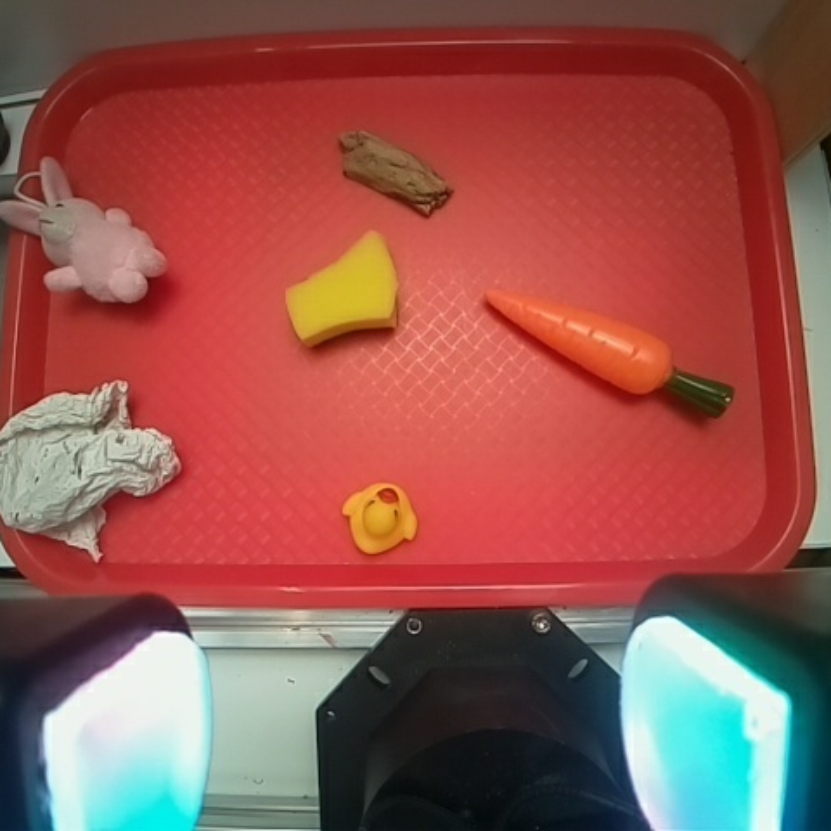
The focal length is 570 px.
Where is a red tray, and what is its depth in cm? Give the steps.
Position in the image: (392, 572)
Edges: (5, 323), (798, 314)
Size in pixels = √((798 − 5)² + (323 − 314)²) = 793 px
True size ≈ 45.7 cm
Distance from the camera = focal length × true size / size in pixels = 570 × 45.7 / 793 = 32.8 cm
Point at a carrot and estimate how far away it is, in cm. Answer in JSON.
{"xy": [587, 345], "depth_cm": 30.5}
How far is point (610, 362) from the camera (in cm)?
30.2
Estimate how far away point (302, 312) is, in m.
0.318
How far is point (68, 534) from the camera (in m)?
0.316
